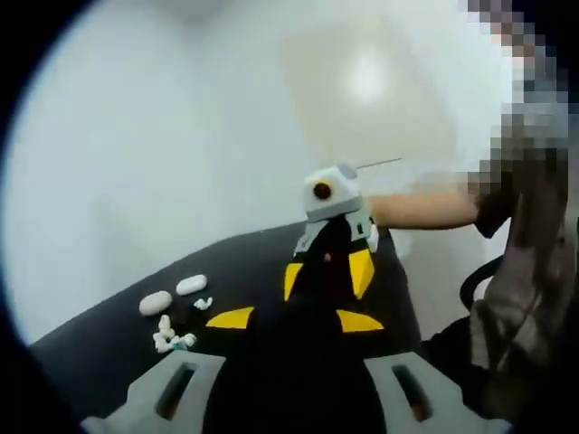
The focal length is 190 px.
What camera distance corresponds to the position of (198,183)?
80.8 cm

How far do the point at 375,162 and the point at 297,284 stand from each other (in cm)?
62.7

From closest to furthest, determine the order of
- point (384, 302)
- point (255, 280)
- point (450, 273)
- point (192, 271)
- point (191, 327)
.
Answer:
point (384, 302) < point (191, 327) < point (255, 280) < point (192, 271) < point (450, 273)

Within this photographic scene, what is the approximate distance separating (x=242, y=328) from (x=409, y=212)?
0.31 m

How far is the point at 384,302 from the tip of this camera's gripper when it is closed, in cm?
7.9

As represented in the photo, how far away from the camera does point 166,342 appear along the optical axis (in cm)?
13.4

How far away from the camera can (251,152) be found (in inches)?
31.02

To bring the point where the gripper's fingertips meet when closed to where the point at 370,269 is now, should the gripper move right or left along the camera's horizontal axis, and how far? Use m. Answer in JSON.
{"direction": "right", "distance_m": 0.073}

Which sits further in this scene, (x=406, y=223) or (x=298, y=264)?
(x=406, y=223)

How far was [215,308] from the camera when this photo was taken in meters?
0.21

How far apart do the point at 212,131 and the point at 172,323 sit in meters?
0.90

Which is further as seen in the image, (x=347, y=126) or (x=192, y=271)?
(x=347, y=126)

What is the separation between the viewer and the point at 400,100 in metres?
0.56

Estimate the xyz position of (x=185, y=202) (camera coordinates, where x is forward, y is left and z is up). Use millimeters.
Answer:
(721, 476, 81)

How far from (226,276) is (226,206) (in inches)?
24.23

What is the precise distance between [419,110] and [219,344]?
0.86m

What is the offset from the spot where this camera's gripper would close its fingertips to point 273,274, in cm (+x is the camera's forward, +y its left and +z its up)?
(16.1, 3.2, -3.0)

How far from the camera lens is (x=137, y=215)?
0.49 metres

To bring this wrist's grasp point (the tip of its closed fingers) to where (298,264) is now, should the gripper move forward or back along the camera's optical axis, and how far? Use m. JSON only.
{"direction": "forward", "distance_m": 0.088}

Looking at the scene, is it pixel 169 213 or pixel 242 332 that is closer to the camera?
pixel 242 332

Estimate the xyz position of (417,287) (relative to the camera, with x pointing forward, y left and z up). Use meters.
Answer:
(0.674, -0.526, -0.282)

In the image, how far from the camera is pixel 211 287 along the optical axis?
0.29 meters

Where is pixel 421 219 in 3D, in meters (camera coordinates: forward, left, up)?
(0.279, -0.215, 0.005)

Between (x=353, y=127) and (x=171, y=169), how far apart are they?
75.8cm

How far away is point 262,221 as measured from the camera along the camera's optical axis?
0.85 m

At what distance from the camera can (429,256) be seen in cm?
63.3

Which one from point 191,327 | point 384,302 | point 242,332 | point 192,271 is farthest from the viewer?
point 192,271
